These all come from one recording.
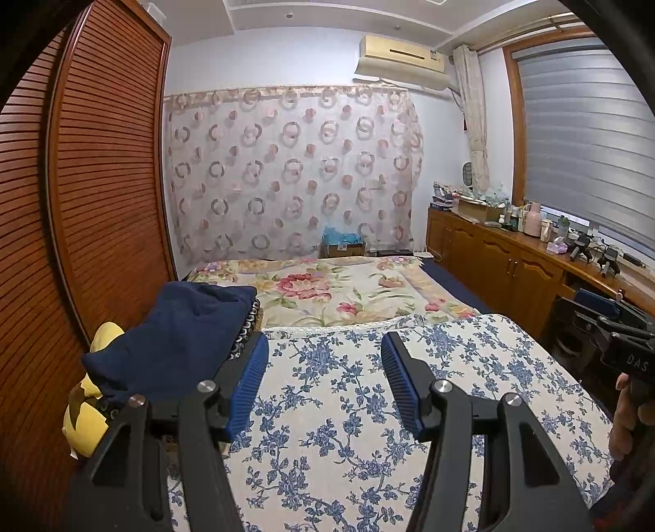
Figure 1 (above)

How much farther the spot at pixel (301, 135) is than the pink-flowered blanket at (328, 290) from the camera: sixty-four centimetres.
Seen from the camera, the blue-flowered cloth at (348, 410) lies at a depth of thirty centimetres.
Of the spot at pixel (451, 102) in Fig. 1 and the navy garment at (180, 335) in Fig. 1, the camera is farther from the spot at pixel (451, 102) in Fig. 1.
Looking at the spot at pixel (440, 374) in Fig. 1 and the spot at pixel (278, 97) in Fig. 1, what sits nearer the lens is the spot at pixel (440, 374) in Fig. 1.
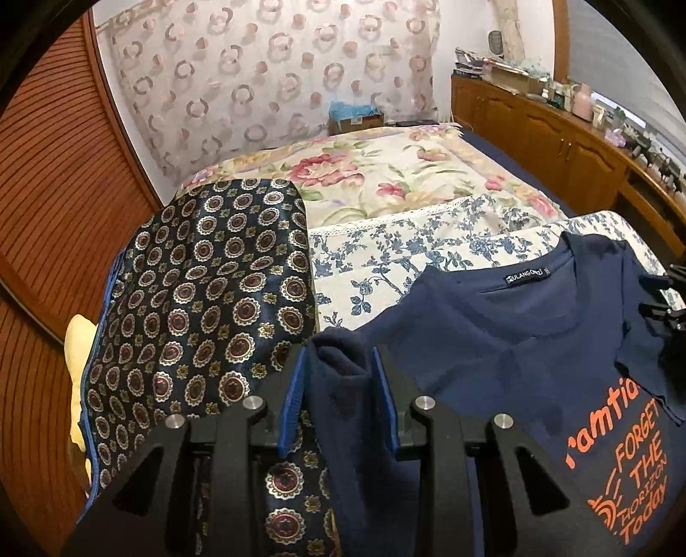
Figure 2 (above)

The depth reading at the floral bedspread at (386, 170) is eighty-eight centimetres.
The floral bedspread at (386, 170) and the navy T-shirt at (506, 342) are eighty-four centimetres apart.
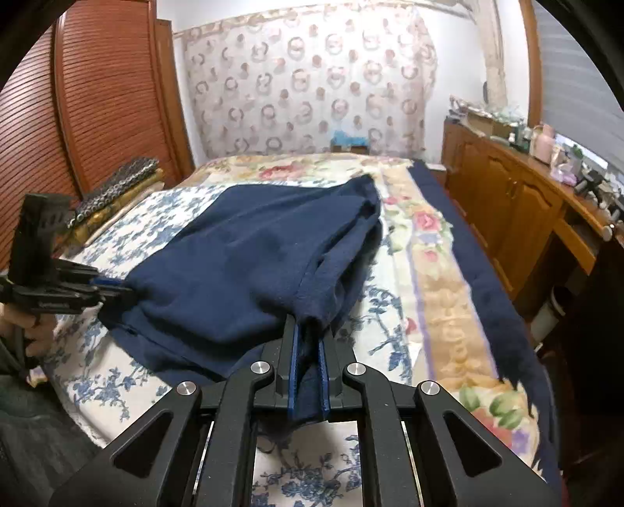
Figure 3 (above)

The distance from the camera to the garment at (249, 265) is twenty-one centimetres.
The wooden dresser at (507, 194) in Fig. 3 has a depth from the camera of ninety-three centimetres.
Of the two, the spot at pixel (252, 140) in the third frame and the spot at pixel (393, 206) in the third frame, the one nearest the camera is the spot at pixel (393, 206) in the third frame.
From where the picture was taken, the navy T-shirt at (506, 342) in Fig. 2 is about seventeen centimetres away.
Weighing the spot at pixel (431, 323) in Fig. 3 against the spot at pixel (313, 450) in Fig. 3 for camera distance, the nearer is the spot at pixel (313, 450) in Fig. 3.
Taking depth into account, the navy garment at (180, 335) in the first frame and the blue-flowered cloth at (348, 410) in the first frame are twenty-four centimetres apart.
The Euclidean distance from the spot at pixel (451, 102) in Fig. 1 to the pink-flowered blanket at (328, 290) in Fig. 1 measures two hundred twenty-seven centimetres.
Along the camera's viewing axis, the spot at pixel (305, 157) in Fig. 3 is one hundred forty-two centimetres out.
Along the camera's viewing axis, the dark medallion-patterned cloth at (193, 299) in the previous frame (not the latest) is thirteen centimetres out.
